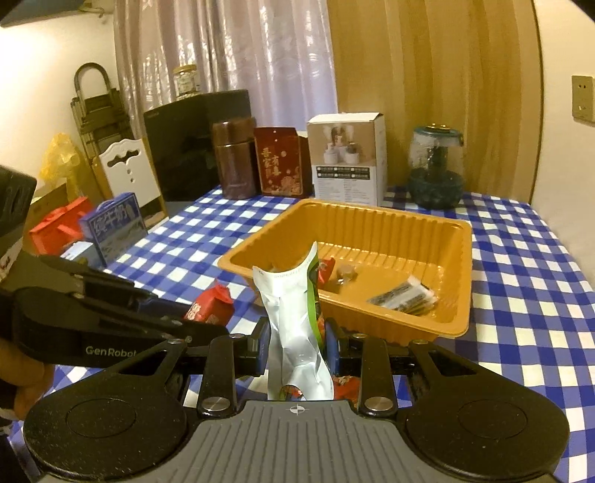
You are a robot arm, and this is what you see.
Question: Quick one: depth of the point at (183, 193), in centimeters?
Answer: Roughly 98.0cm from the viewpoint.

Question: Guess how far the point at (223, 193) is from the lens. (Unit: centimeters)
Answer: The camera is 67.5cm from the point at (223, 193).

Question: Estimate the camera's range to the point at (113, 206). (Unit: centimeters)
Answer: Close to 80.6cm.

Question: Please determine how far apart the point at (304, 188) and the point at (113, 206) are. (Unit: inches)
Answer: Estimated: 26.9in.

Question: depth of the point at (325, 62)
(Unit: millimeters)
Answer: That's 1179mm.

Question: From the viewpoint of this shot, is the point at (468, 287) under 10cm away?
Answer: no

